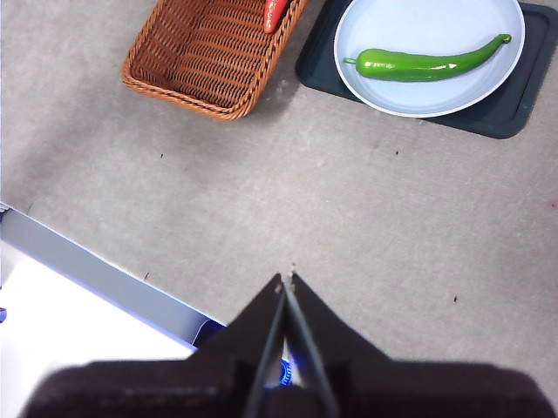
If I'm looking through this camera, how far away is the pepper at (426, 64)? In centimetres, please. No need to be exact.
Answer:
43 centimeters or so.
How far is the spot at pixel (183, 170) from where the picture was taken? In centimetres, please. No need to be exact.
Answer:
The spot at pixel (183, 170) sits about 51 centimeters away.
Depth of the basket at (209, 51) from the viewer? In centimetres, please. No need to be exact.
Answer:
The camera is 53 centimeters from the basket at (209, 51).
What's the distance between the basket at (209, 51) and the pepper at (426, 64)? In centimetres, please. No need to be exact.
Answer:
Approximately 28 centimeters.
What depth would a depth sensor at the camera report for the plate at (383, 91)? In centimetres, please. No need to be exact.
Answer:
I'd estimate 46 centimeters.
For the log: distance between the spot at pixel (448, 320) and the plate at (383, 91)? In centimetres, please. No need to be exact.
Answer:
They're about 26 centimeters apart.
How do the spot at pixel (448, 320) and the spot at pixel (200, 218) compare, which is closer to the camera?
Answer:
It looks like the spot at pixel (448, 320) is nearer.
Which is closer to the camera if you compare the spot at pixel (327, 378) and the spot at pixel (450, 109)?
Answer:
Looks like the spot at pixel (327, 378).
